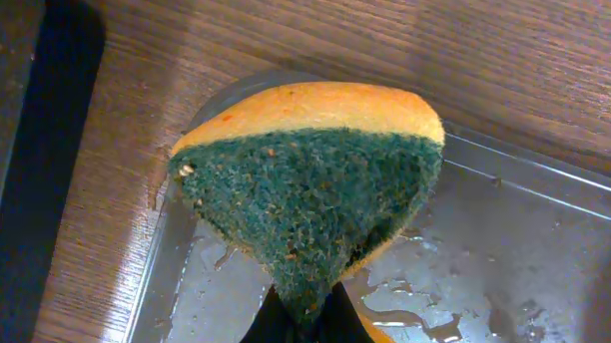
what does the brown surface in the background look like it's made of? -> it looks like wood, with a visible grain.
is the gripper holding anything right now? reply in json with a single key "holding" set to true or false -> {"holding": true}
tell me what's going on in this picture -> a dark gripper is pinching a sponge with a rough green side and an orange-yellow side, so it's bunched up and fanned out. below it is a greyish tray-like surface with some wet patches on it. that sits on a brown wood-grain surface, with something black along the left edge.
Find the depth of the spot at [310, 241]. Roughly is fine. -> 7 cm
